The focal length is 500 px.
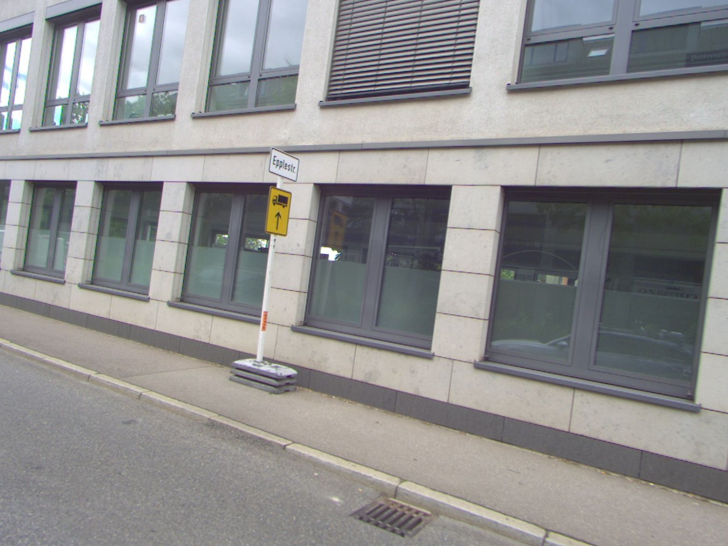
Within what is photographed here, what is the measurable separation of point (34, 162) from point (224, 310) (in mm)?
6672

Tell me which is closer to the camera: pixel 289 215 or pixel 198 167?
pixel 289 215

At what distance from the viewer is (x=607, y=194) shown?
5.37m

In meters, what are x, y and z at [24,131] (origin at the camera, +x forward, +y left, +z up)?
(11.48, 7.68, 3.08)

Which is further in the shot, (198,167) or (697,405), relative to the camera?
(198,167)

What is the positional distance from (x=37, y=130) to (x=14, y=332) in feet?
17.1

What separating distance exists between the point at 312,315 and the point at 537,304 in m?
3.17

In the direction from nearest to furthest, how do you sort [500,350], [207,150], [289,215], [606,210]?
1. [606,210]
2. [500,350]
3. [289,215]
4. [207,150]

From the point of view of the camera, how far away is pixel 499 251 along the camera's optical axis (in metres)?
5.86

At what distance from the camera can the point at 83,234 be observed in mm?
9938

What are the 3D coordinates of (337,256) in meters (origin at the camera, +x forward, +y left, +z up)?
(7.11, 0.37, 0.22)

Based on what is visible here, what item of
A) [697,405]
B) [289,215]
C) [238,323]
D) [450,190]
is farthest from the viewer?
[238,323]

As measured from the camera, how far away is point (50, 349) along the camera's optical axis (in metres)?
7.37

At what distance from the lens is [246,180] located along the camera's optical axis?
25.6 feet

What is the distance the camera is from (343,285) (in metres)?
7.01

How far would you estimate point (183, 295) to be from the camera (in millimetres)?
8662

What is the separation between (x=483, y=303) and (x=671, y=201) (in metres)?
2.12

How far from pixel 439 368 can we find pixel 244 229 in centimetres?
407

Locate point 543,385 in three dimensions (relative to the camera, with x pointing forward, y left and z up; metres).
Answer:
(5.30, -1.93, -1.17)

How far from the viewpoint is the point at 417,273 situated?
6.48 meters

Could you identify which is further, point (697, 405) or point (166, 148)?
point (166, 148)

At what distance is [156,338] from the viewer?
8519mm

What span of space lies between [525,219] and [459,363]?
12.3 ft
